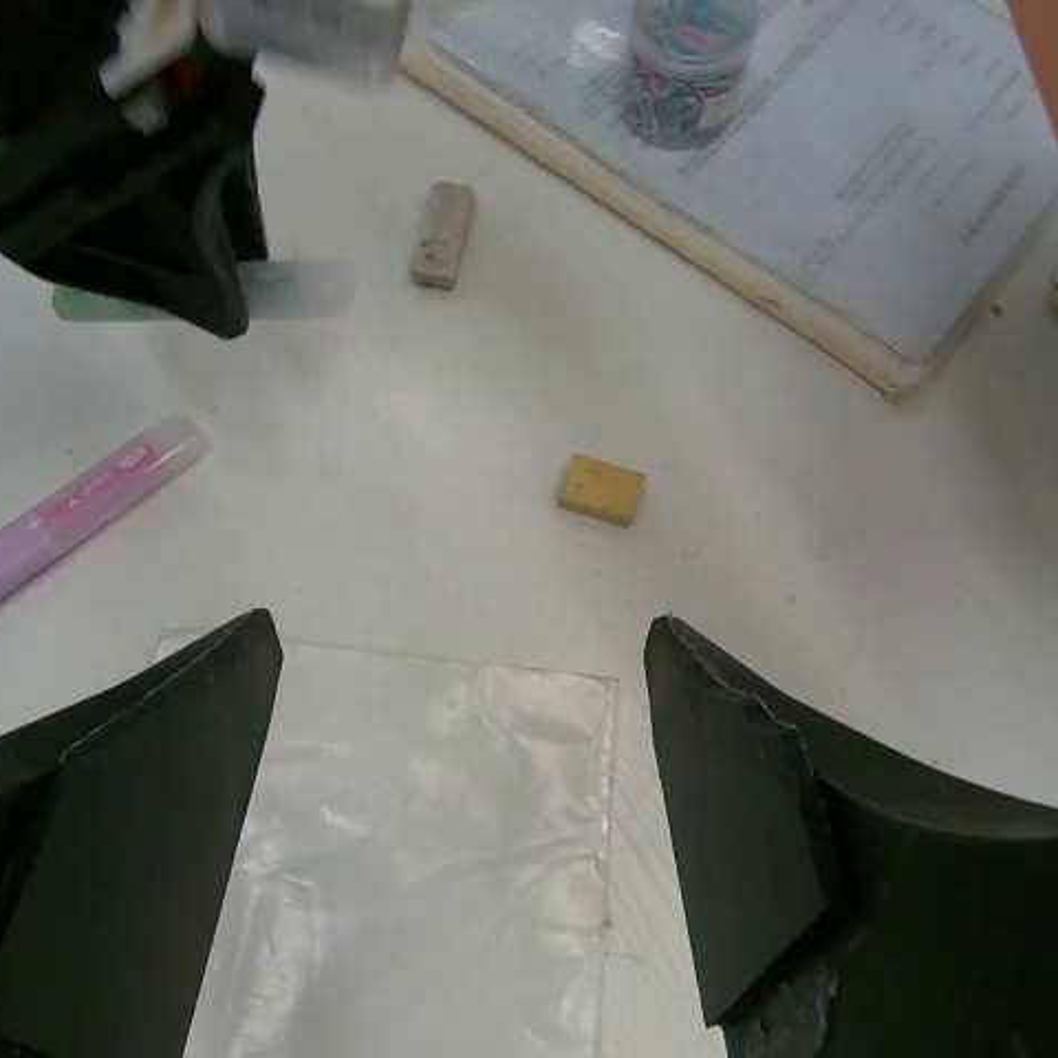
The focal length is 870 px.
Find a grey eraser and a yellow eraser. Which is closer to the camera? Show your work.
Grey eraser: pixel (441, 234), depth ≈ 40.8 cm
Yellow eraser: pixel (602, 488), depth ≈ 36.3 cm
Comparison: 36.3 < 40.8
Closer to the camera: yellow eraser
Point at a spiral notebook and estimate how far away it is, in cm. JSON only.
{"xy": [849, 166], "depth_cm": 42.8}
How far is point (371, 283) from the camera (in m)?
0.412
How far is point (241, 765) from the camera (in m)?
0.132
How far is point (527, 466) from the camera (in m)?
0.379
